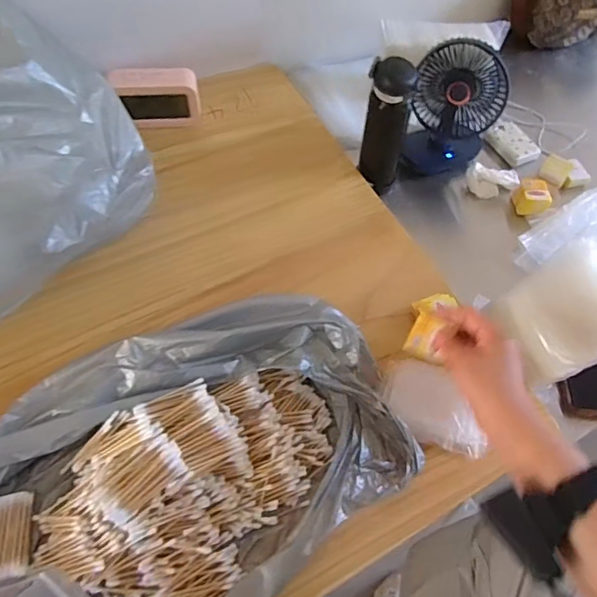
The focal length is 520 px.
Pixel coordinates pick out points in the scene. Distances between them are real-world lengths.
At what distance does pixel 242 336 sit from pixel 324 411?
0.409ft

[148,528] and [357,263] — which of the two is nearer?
[148,528]

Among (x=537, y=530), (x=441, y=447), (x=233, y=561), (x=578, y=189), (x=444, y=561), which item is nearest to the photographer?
(x=537, y=530)

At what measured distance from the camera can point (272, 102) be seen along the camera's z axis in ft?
2.860

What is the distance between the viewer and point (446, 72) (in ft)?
2.554

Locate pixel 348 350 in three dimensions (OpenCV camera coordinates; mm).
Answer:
(59, 55, 572)

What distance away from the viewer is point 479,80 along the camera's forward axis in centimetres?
77.3

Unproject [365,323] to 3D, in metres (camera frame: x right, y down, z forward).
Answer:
(0.090, 0.030, 0.659)

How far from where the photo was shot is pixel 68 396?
56.8 cm

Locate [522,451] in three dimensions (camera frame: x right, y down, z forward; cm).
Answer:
(19.1, 12.7, 42.4)

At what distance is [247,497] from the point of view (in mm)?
534

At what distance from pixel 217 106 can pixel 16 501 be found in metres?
0.620

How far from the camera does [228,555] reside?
1.688 feet

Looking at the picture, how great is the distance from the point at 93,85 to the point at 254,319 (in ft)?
1.122

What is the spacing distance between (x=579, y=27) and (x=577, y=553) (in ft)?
3.637

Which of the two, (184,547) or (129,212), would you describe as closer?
(184,547)

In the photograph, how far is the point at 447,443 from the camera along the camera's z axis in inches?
22.17

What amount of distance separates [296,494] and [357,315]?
0.231 metres

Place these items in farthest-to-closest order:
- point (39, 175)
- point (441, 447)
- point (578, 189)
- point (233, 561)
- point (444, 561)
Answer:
point (578, 189)
point (444, 561)
point (441, 447)
point (233, 561)
point (39, 175)

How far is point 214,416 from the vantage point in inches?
20.53

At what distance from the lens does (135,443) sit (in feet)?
1.712

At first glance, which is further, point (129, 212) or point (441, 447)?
point (129, 212)

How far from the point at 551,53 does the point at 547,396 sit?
86.6 centimetres
